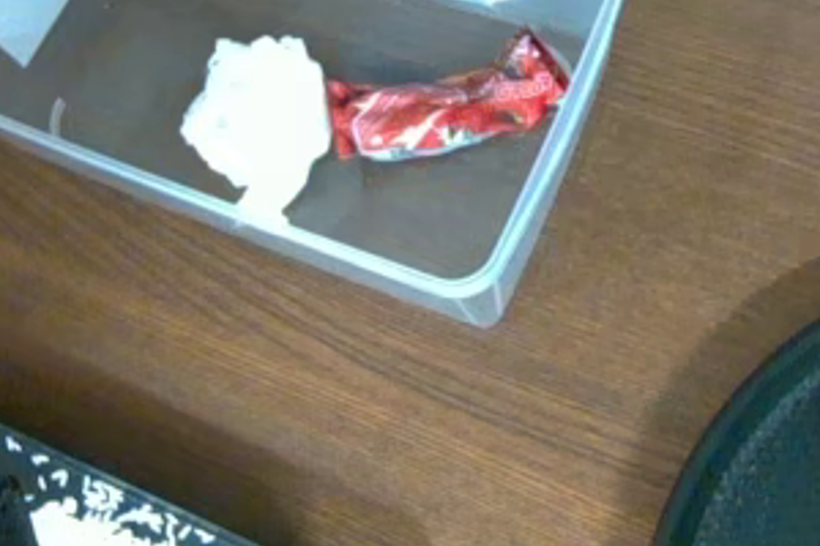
Operator: Is the white tissue narrower than 7 inches or not? True or false?
Robot: True
Operator: If the robot picked up the red wrapper, which horizontal direction would it need to carry it to reach the white tissue?
Robot: Left
